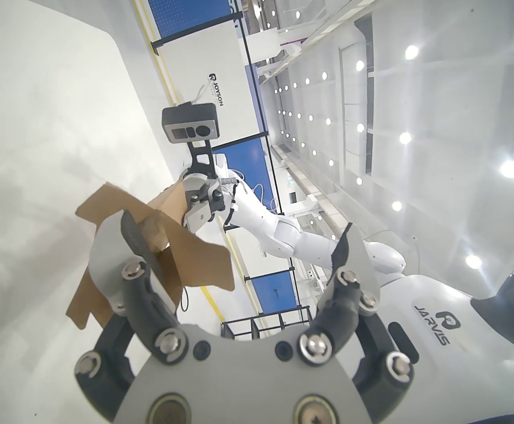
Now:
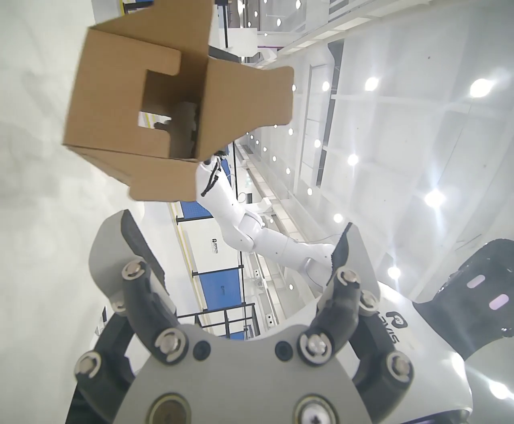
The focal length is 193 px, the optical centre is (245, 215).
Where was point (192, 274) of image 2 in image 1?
[245, 278]
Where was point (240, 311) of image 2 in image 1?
[296, 314]
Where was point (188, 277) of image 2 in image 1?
[241, 282]
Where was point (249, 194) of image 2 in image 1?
[293, 193]
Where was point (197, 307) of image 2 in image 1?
[252, 311]
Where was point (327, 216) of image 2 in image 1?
[383, 205]
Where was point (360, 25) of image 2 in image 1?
out of view
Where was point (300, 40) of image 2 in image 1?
[323, 26]
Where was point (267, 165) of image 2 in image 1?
[307, 161]
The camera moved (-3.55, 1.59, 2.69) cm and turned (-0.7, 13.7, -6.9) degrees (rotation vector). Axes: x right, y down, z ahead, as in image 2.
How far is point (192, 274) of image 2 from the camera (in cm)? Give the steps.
Match in image 1: (245, 278)
Lens distortion: small
Corrected for the turn = (245, 278) rotated by (0.7, -13.7, 6.9) degrees = (190, 274)
Disparity in x = 190 − 192 = -2 px, too small to triangulate
Estimated depth ≈ 385.3 cm
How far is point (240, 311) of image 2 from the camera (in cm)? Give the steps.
Match in image 1: (296, 314)
Lens distortion: small
Corrected for the turn = (296, 314) rotated by (0.7, -13.7, 6.9) degrees = (237, 311)
Disparity in x = 237 − 240 = -3 px, too small to triangulate
Estimated depth ≈ 341.7 cm
